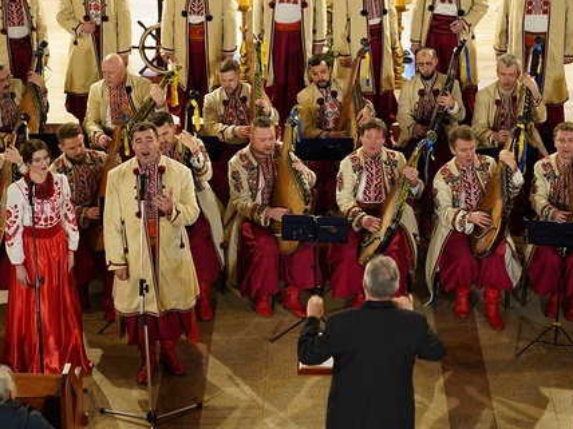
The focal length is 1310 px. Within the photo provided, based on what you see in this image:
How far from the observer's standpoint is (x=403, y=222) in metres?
8.49

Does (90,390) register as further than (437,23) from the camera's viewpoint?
No

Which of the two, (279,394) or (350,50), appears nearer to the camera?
(279,394)

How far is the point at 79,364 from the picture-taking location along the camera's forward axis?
7722 mm

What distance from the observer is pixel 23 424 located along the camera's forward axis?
231 inches

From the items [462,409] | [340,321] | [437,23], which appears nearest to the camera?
[340,321]

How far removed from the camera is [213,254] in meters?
8.40

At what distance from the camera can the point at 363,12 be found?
1037 cm

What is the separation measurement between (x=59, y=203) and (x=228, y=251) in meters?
1.59

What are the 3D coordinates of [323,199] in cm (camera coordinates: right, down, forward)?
(26, -11, 943)

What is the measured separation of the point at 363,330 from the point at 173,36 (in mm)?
5405

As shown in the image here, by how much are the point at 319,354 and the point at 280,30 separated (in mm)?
5370

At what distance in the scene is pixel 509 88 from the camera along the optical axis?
9.21 metres

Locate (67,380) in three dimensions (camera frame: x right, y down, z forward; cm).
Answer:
(-104, 79, 631)

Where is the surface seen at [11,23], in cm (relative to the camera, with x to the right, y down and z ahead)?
(-216, -150, 1031)

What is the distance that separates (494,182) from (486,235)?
1.13 ft

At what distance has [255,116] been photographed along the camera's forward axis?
919 centimetres

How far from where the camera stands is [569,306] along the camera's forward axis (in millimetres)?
8511

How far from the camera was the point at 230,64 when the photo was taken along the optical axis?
30.1 ft

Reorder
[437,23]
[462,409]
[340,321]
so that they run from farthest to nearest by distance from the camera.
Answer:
[437,23] > [462,409] > [340,321]

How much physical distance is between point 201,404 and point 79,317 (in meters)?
0.91

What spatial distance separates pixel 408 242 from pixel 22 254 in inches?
101
